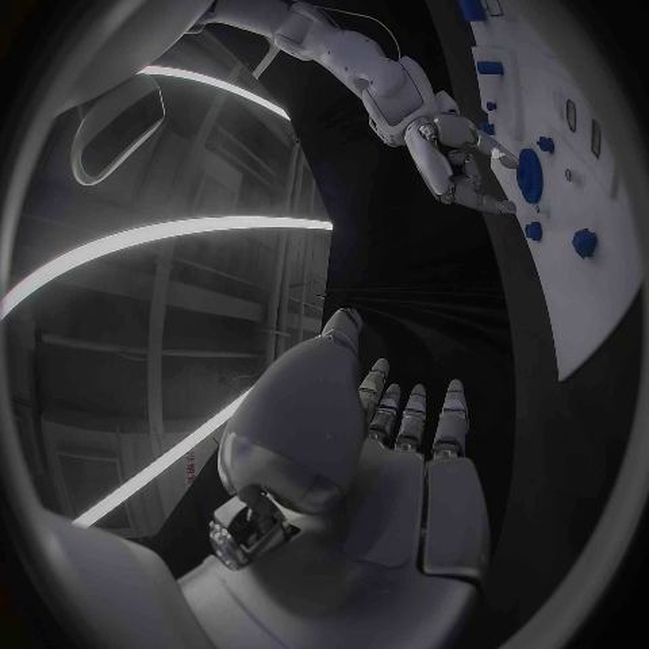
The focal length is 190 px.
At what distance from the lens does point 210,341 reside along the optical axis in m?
2.111

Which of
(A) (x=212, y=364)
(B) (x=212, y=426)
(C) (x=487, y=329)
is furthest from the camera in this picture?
(A) (x=212, y=364)

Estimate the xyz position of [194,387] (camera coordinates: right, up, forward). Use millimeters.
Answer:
(-1752, -656, 1980)

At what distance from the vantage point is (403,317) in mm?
1010

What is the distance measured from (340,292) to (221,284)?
5.473ft

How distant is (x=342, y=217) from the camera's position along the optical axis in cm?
163.7

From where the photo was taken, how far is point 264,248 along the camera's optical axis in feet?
8.597

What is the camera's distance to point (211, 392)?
2163 millimetres

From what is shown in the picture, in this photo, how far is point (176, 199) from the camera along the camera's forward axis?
1502 mm

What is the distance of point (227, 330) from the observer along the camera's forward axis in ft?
7.531

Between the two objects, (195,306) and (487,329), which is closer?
(487,329)

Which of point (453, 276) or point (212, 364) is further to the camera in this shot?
point (212, 364)

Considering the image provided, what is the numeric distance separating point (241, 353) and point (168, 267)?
4.263ft

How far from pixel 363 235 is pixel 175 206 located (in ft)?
6.893

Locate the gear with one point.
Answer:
(527, 177)

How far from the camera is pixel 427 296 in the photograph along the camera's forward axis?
3.222ft

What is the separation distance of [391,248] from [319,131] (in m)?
1.117

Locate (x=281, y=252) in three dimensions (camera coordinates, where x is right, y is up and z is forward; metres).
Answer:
(-0.640, 0.809, 2.434)
